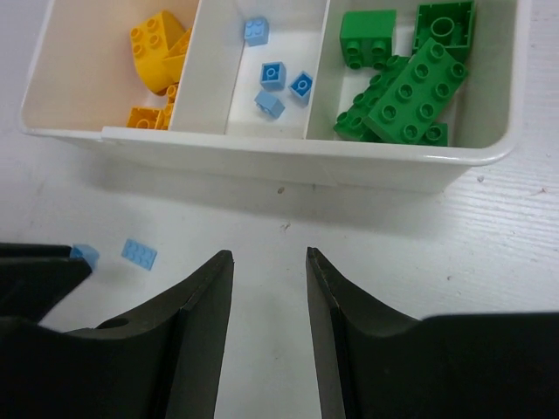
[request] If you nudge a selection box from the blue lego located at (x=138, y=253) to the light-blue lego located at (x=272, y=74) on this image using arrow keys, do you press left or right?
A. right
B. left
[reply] A. right
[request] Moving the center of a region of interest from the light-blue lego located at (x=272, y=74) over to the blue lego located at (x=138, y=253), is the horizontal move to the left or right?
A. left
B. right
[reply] A. left
